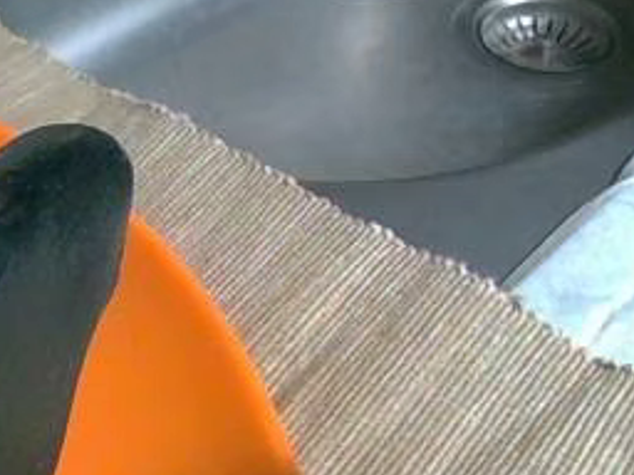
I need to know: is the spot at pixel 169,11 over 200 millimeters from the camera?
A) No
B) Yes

B

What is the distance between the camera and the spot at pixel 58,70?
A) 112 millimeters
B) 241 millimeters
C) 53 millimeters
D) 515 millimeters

B

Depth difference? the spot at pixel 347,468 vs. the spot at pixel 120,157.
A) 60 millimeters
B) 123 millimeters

A

